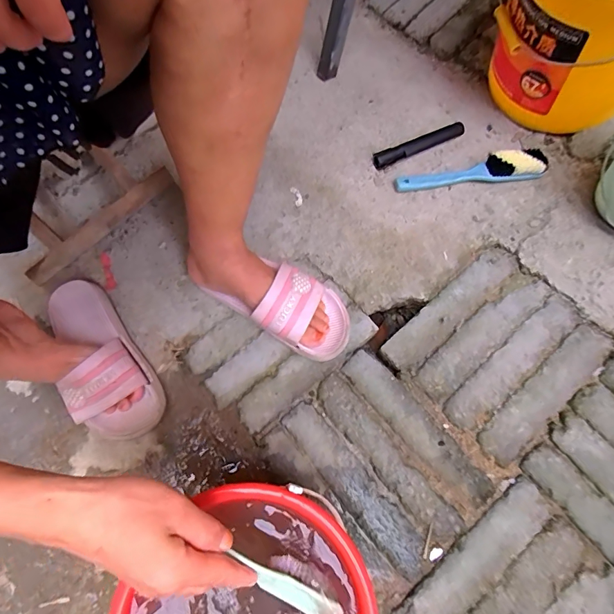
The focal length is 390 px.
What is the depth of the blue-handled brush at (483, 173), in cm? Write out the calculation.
Edges: (396, 178), (548, 162)
True size parallel to the image plane ≈ 23.1 cm
Size in the image = √((548 - 396)² + (178 - 162)²) = 153 px
Distance from the camera = focal length × true size / size in the image = 390 × 23.1 / 153 = 58.9 cm
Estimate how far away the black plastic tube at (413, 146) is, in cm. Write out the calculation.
Edges: (372, 164), (465, 128)
True size parallel to the image plane ≈ 15.7 cm
Size in the image = √((465 - 372)² + (164 - 128)²) = 100 px
Distance from the camera = focal length × true size / size in the image = 390 × 15.7 / 100 = 61.2 cm
